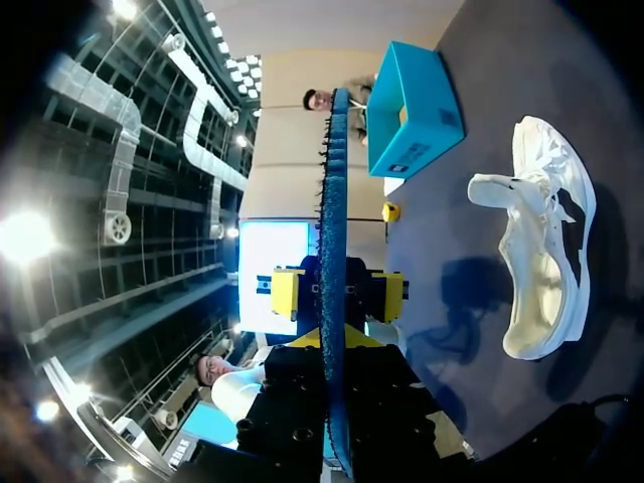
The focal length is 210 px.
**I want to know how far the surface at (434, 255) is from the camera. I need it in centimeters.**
The camera is 52.5 centimeters from the surface at (434, 255).

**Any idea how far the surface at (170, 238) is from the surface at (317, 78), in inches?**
Around 208.7 inches, point to point.

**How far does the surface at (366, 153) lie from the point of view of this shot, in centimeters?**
Looks like 214.7 centimeters.

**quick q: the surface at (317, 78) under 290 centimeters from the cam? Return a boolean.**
True

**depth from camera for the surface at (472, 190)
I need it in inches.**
5.9 inches, roughly.

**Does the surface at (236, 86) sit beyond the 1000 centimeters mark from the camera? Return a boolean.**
False

